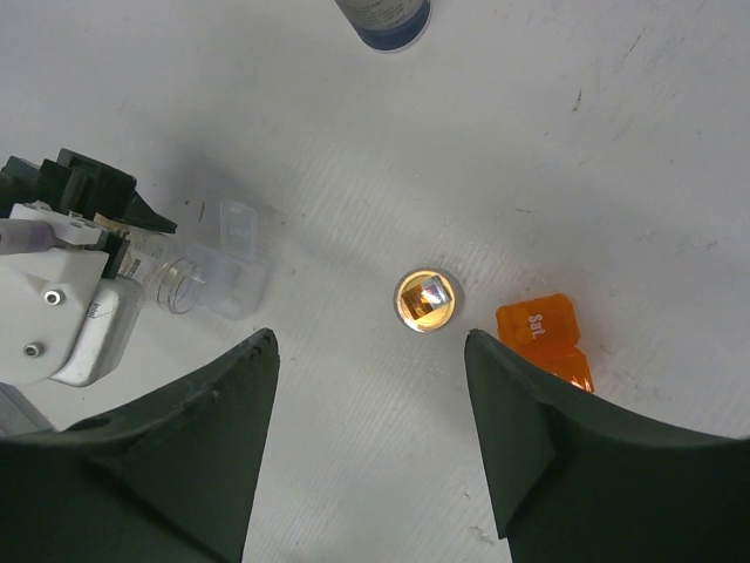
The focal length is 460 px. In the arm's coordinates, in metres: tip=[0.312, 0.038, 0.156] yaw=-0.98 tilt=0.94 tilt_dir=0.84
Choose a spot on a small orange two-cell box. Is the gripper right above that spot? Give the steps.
Small orange two-cell box: pixel (540, 329)
Going straight down, the gripper lands at: (444, 319)
Offset right in the image ≈ 0.054 m
Offset up in the image ≈ -0.004 m
Image right, in the arm's axes = (cos(yaw), sin(yaw)) = (cos(-0.98), sin(-0.98)) = (0.557, -0.830)
Image up, in the arm's axes = (-sin(yaw), cos(yaw)) = (0.830, 0.557)
Move = offset right * image right + offset up * image up = 0.054 * (0.557, -0.830) + (-0.004) * (0.830, 0.557) = (0.027, -0.047) m
Target = tip + move = (0.312, 0.038) + (0.027, -0.047) = (0.339, -0.009) m
Distance to move = sqrt(0.027^2 + (-0.047)^2) = 0.054 m
Lined up (within 0.02 m)? 0.054 >= 0.02, so no
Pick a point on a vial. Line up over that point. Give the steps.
Vial: pixel (389, 24)
Going straight down, the gripper lands at: (444, 319)
Offset right in the image ≈ -0.026 m
Offset up in the image ≈ 0.171 m
Image right, in the arm's axes = (cos(yaw), sin(yaw)) = (cos(-0.98), sin(-0.98)) = (0.557, -0.830)
Image up, in the arm's axes = (-sin(yaw), cos(yaw)) = (0.830, 0.557)
Move = offset right * image right + offset up * image up = -0.026 * (0.557, -0.830) + 0.171 * (0.830, 0.557) = (0.127, 0.117) m
Target = tip + move = (0.312, 0.038) + (0.127, 0.117) = (0.439, 0.155) m
Distance to move = sqrt(0.127^2 + 0.117^2) = 0.173 m
Lined up already (within 0.02 m)? 0.173 >= 0.02, so no
